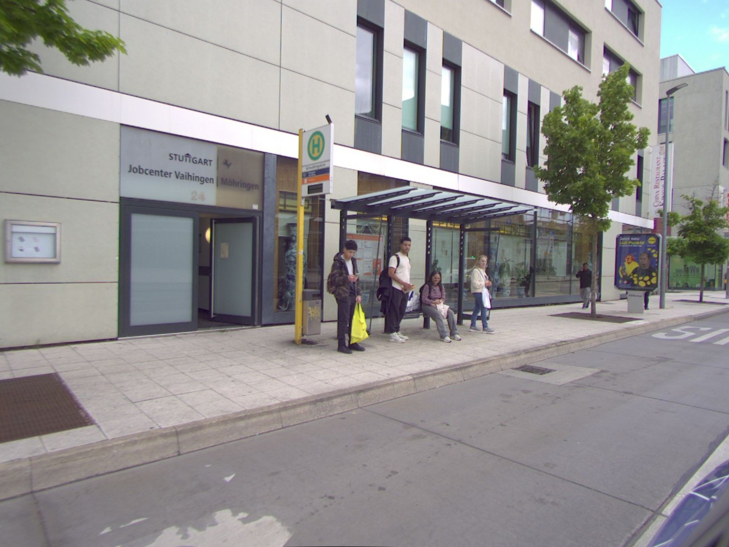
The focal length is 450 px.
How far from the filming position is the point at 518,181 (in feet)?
50.5

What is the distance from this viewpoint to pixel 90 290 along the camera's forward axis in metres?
6.82

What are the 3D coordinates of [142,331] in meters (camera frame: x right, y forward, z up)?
(-3.71, 7.39, -0.94)

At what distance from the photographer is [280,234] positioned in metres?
9.86

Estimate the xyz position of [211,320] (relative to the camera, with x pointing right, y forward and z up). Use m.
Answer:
(-3.20, 9.31, -0.94)

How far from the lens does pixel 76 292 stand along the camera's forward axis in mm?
6691

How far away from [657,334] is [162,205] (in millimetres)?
11216

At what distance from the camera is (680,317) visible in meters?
13.9

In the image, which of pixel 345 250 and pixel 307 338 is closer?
pixel 345 250

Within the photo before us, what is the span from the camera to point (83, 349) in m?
6.45

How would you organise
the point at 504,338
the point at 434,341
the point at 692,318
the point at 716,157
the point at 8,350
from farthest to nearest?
1. the point at 716,157
2. the point at 692,318
3. the point at 504,338
4. the point at 434,341
5. the point at 8,350

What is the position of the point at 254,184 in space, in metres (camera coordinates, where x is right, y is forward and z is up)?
(-2.17, 8.75, 1.67)

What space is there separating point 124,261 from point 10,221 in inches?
62.8

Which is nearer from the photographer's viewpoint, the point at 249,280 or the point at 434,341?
the point at 434,341

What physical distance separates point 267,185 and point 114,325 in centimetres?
370

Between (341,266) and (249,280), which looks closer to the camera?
(341,266)

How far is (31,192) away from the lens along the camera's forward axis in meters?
6.24

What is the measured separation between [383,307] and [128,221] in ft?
14.6

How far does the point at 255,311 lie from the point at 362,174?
13.9 feet

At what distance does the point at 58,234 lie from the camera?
654 centimetres

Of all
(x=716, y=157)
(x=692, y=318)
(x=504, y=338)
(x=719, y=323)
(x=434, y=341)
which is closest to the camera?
(x=434, y=341)

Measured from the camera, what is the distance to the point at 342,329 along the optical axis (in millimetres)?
6886

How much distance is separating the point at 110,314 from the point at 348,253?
3924mm
